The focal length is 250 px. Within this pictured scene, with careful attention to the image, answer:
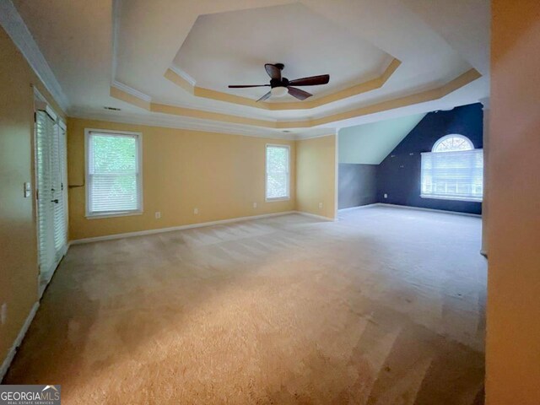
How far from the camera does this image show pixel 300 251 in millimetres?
3900

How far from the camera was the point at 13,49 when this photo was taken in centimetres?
183

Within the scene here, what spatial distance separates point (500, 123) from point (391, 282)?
87.2 inches

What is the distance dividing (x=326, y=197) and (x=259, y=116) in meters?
2.71

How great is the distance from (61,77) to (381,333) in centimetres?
413

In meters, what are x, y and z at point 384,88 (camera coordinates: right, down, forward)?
(1.73, -1.73, 3.73)

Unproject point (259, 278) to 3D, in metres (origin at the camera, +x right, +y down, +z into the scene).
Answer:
(-0.12, 0.89, 2.90)

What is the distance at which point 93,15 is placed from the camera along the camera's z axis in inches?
68.6

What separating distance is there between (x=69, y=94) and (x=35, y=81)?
1.13 meters

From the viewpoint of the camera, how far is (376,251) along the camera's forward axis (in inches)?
151

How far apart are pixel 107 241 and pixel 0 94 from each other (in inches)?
133

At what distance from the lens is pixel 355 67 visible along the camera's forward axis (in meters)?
3.38

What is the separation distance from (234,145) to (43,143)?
150 inches

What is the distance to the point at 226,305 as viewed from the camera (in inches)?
90.8

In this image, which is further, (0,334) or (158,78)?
(158,78)

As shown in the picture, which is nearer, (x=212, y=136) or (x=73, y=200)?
(x=73, y=200)

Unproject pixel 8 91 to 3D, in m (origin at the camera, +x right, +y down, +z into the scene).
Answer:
(-1.83, -0.78, 1.72)

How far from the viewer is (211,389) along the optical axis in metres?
1.40

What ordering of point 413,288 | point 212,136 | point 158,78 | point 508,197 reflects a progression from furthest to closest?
point 212,136
point 158,78
point 413,288
point 508,197

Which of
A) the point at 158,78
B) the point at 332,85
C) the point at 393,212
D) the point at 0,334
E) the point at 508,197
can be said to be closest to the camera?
the point at 508,197

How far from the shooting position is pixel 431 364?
1574 mm

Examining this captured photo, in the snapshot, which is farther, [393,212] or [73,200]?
[393,212]

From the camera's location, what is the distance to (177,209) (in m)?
5.31
